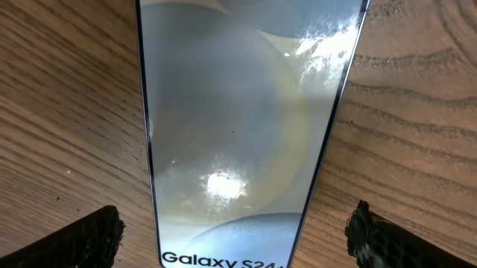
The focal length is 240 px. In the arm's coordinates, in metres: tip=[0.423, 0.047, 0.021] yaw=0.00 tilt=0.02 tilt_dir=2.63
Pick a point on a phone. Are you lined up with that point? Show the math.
Phone: at (246, 59)
Going straight down, the gripper lands at: (238, 190)
Gap right in the image ≈ 0.002 m
Gap up in the image ≈ 0.059 m
Image right, in the arm's axes = (cos(yaw), sin(yaw)) = (cos(0.00), sin(0.00)) = (1.000, 0.000)
Image up, in the arm's axes = (-sin(yaw), cos(yaw)) = (0.000, 1.000)
Move = gap right × image right + gap up × image up = 0.002 × (1.000, 0.000) + 0.059 × (0.000, 1.000) = (0.002, 0.059) m
Goal = tip + move = (0.423, 0.047) + (0.002, 0.059) = (0.425, 0.106) m
Distance to move = √(0.002² + 0.059²) = 0.059 m
Lined up (within 0.02 m)? 0.059 ≥ 0.02, so no
